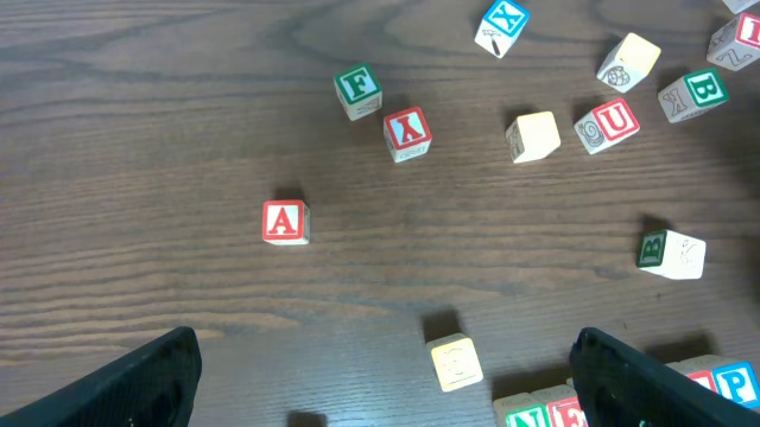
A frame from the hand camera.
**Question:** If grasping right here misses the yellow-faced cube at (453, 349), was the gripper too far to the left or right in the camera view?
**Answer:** left

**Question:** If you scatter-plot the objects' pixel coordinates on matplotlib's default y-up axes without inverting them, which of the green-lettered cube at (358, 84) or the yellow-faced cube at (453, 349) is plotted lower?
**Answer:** the green-lettered cube

